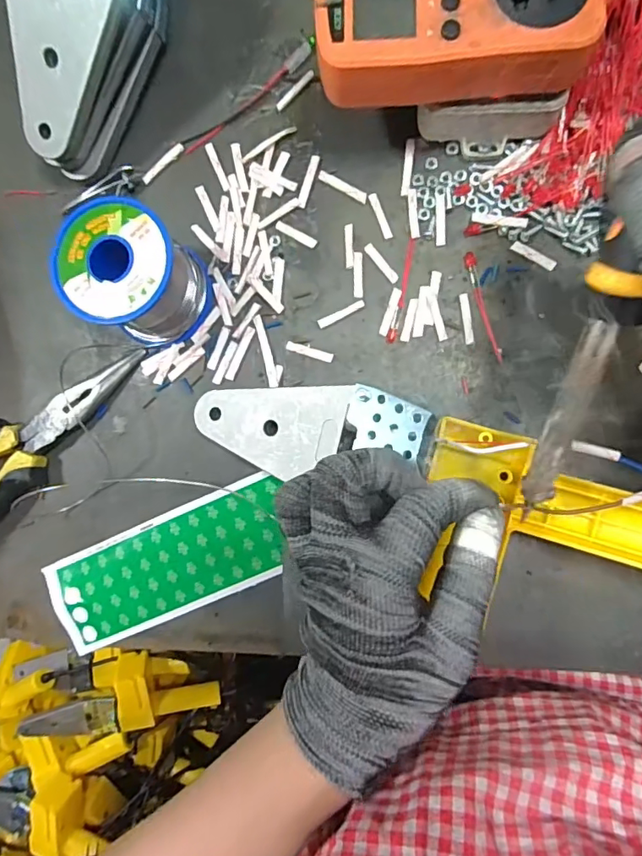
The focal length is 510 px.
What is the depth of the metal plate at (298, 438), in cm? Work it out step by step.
Edge pixels: (195, 428), (432, 417)
Real span ≈ 13.4 cm
Apparent span = √((432 - 195)² + (428 - 417)²) = 237 px
Distance from the camera = focal length · real span / apparent span = 510 · 13.4 / 237 = 28.8 cm
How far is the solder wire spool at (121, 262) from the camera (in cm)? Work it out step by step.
Edge pixels: (66, 216), (188, 338)
Real span ≈ 9.9 cm
Apparent span = √((188 - 66)² + (338 - 216)²) = 173 px
Distance from the camera = focal length · real span / apparent span = 510 · 9.9 / 173 = 29.2 cm
